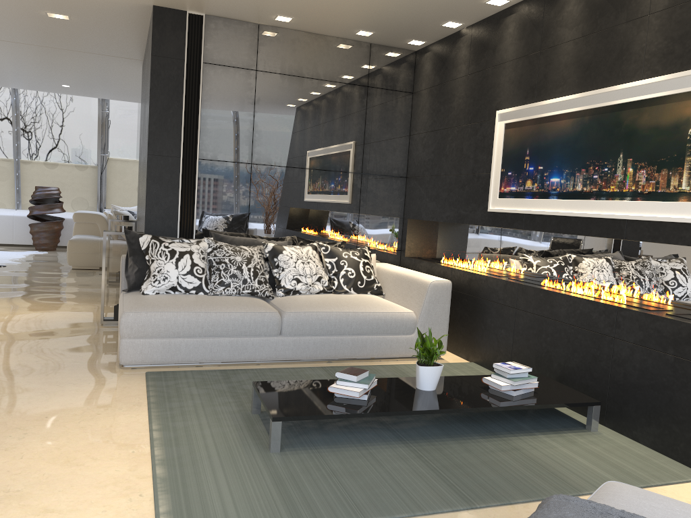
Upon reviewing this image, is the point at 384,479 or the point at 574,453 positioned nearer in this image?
the point at 384,479

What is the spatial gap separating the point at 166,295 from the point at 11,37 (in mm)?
4251

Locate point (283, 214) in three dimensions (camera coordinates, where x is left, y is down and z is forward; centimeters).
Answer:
(62, -44, 590)

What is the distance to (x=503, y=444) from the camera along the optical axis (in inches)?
129

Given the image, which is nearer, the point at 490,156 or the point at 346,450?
the point at 346,450

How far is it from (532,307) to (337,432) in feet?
6.10

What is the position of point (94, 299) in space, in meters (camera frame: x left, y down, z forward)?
(2.87, 0.46, 6.82)

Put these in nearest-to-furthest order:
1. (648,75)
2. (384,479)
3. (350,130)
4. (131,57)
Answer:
(384,479) < (648,75) < (350,130) < (131,57)

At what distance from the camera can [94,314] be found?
236 inches

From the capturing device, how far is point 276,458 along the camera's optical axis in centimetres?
290

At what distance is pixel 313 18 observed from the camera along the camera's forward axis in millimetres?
5365

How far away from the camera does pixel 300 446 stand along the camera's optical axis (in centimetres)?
306

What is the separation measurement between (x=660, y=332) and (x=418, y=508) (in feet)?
5.82

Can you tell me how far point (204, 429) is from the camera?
10.5 feet

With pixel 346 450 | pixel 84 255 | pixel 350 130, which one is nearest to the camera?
pixel 346 450

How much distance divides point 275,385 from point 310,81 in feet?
11.3

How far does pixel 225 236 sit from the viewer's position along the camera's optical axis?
17.6 feet

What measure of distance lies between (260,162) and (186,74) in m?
1.03

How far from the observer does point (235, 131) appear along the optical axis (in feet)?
18.6

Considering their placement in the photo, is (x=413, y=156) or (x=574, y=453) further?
(x=413, y=156)

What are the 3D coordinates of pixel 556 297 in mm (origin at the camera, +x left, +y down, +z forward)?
(-1449, 267, 4111)

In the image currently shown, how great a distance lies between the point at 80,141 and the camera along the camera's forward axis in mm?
12192

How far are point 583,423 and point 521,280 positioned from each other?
130 centimetres
